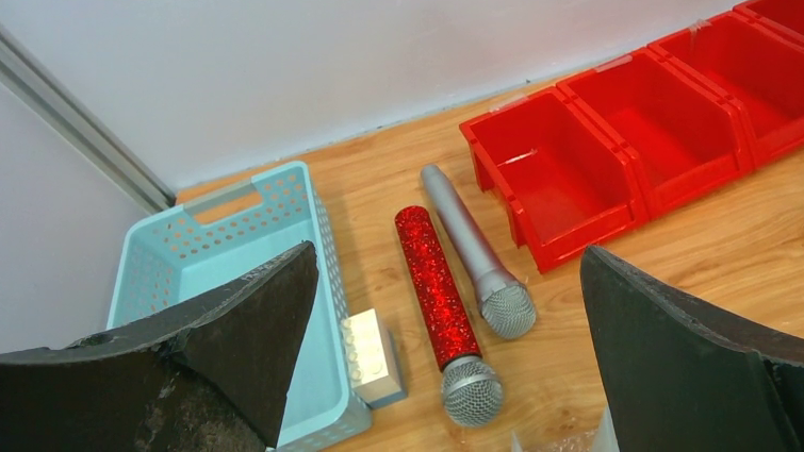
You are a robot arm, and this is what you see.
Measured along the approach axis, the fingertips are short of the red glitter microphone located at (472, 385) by 3.2 cm.
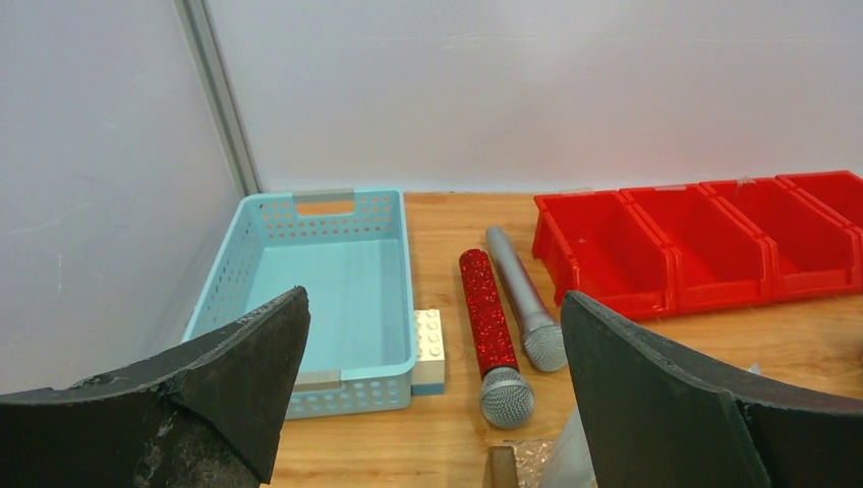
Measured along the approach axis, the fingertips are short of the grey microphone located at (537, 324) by 14.7 cm.
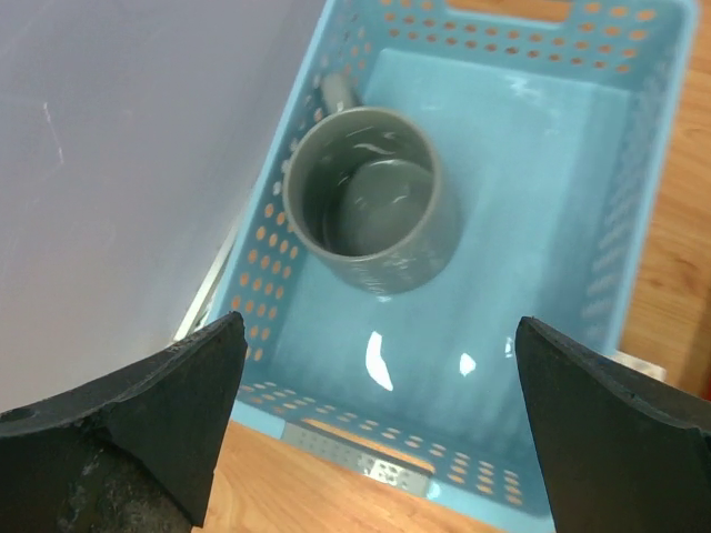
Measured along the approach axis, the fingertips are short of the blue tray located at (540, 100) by 23.4 cm.
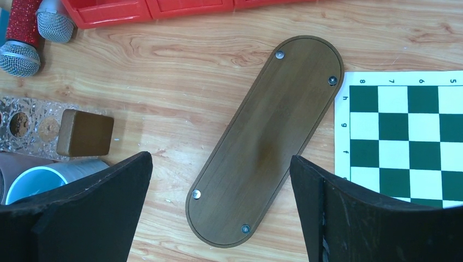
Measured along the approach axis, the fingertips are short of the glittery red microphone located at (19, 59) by 22.3 cm.
